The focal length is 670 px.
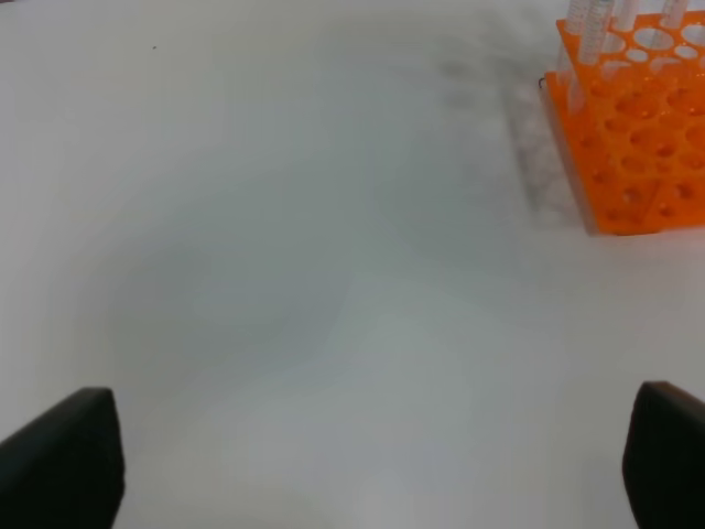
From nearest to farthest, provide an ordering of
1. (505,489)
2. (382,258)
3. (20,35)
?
1. (505,489)
2. (382,258)
3. (20,35)

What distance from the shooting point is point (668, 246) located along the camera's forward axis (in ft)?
1.211

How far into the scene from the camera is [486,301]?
1.131 feet

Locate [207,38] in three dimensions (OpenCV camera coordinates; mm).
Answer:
(-105, -160, 489)

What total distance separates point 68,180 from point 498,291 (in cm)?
25.6

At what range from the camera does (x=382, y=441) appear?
29.7 cm

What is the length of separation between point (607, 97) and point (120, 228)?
0.279m

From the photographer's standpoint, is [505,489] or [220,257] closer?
[505,489]

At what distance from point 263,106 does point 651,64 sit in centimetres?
23.7

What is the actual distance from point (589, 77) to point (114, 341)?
289mm

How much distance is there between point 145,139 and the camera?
1.384 ft

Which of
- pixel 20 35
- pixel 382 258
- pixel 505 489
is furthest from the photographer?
pixel 20 35

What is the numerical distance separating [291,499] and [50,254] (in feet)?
0.626

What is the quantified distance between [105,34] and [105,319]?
0.253 metres

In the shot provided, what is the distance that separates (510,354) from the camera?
1.066 ft

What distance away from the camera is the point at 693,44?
0.390 metres

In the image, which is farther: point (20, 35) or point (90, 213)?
point (20, 35)

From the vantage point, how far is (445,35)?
493 mm

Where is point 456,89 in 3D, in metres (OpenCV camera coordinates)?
(0.071, -0.114, 0.454)

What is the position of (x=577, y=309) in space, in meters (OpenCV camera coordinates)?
(0.115, 0.025, 0.342)

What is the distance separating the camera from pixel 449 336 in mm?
331

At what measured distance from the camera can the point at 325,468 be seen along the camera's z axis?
11.36 inches
